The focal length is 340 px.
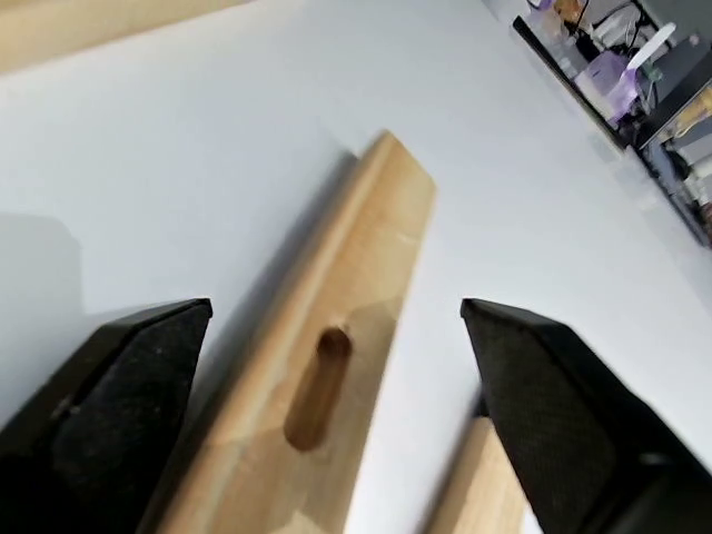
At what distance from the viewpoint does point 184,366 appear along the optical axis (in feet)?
0.27

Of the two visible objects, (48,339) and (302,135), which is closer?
(48,339)

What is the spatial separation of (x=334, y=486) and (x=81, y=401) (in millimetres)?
63

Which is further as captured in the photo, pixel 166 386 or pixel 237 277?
pixel 237 277

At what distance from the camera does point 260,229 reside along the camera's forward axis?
12.1 cm

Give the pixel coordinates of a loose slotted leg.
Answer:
(324,379)

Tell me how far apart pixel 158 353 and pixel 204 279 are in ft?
0.12

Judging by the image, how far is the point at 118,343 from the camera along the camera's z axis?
0.06m

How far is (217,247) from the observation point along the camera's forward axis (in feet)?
0.36

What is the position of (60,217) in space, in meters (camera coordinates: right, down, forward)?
(-0.078, -0.019, 0.091)

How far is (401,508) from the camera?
0.10 meters

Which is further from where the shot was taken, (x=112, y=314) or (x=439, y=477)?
(x=439, y=477)

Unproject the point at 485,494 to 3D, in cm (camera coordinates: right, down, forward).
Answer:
(4.4, 6.7, 10.9)

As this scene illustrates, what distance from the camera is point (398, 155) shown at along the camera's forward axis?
0.15m

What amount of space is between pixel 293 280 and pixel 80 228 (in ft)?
0.20

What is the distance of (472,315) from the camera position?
0.09m

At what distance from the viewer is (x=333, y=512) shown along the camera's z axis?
0.284 ft

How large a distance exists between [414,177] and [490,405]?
0.11 metres
